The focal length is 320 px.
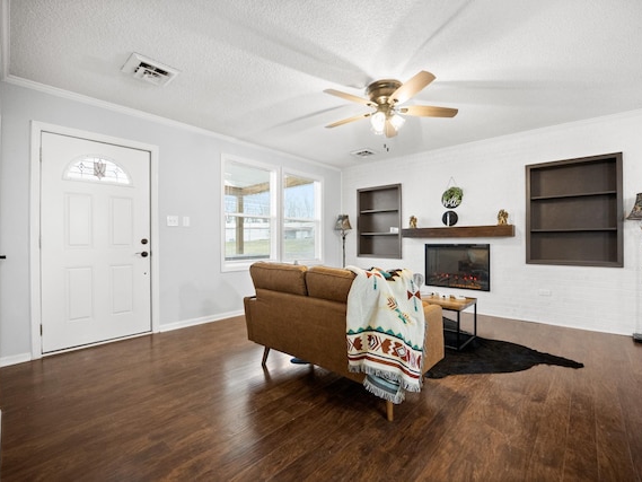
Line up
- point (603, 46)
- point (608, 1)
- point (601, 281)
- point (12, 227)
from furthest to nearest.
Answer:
1. point (601, 281)
2. point (12, 227)
3. point (603, 46)
4. point (608, 1)

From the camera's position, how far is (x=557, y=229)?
13.3 ft

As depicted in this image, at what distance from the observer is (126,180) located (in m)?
3.60

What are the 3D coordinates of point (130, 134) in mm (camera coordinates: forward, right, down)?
(3607, -2130, -1188)

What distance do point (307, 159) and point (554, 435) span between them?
195 inches

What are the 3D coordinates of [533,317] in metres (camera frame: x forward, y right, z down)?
(4.15, 2.86, 1.03)

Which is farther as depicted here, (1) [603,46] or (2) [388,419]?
(1) [603,46]

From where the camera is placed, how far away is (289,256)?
5581 millimetres

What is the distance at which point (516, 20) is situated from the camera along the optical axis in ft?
6.74

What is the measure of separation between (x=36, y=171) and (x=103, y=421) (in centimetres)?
243

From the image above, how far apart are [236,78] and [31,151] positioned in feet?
6.62

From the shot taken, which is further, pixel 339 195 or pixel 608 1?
pixel 339 195

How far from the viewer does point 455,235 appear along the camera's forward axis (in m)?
4.75

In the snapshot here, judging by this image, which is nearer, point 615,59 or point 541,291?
point 615,59

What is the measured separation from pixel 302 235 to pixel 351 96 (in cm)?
349

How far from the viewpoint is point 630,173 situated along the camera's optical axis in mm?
3551

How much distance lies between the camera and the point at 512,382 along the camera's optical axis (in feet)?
7.79

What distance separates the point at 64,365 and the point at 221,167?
2787 mm

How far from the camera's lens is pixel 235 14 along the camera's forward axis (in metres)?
2.08

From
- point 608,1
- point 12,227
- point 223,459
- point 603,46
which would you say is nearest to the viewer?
point 223,459

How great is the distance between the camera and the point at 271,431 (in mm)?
1826

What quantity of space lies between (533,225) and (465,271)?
1.12m

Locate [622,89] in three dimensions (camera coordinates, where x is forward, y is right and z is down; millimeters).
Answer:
(2988, 2957, -1483)
